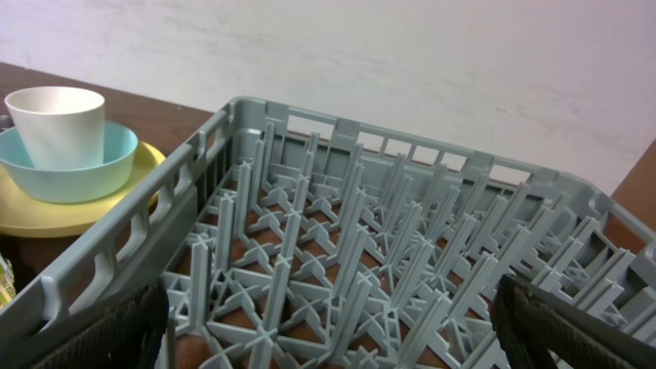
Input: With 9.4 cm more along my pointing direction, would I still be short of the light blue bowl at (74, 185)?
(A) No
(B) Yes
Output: (B) Yes
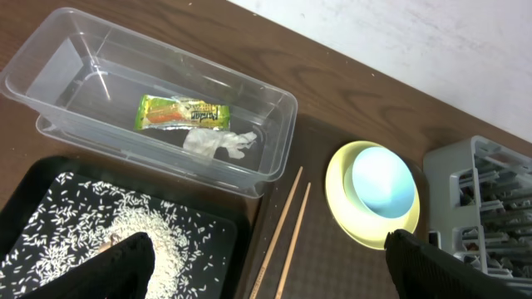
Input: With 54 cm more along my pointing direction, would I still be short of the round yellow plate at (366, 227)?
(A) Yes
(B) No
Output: (B) No
